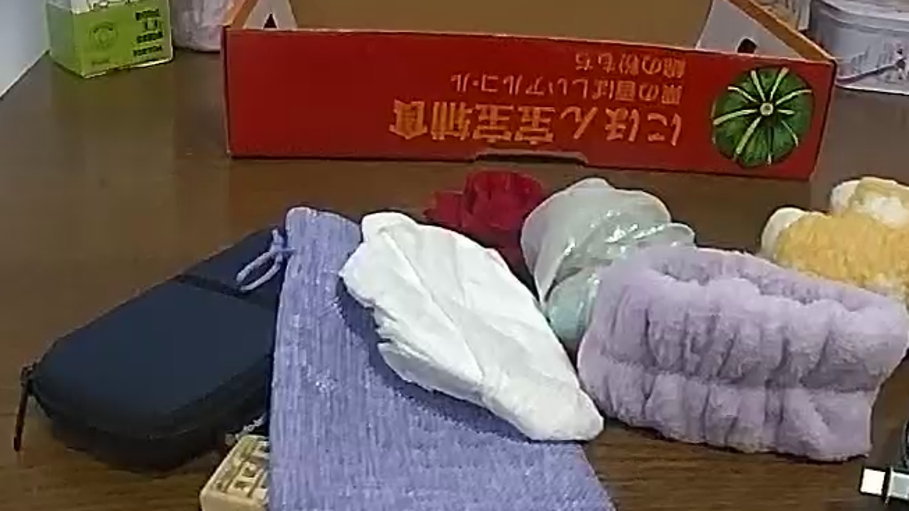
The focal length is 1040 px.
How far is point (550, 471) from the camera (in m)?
0.309
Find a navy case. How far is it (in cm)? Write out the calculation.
Pixel: (146, 371)
Endpoints: (59, 435), (276, 318)
Size in pixels = sqrt((276 - 59)^2 + (435 - 318)^2) = 247 px
Real size: about 8.0 cm
Depth = focal length * real size / size in pixels = 1040 * 8.0 / 247 = 33.7 cm
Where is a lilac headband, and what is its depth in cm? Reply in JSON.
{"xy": [745, 350], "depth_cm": 30.4}
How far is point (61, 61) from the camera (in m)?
0.695
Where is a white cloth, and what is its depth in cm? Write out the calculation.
Pixel: (467, 329)
Endpoints: (343, 264), (578, 377)
Size in pixels = sqrt((578 - 343)^2 + (377 - 264)^2) = 261 px
Real size: about 8.6 cm
Depth = focal length * real size / size in pixels = 1040 * 8.6 / 261 = 34.3 cm
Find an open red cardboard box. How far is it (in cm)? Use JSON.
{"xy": [522, 106], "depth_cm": 52.8}
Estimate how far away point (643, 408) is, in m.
0.331
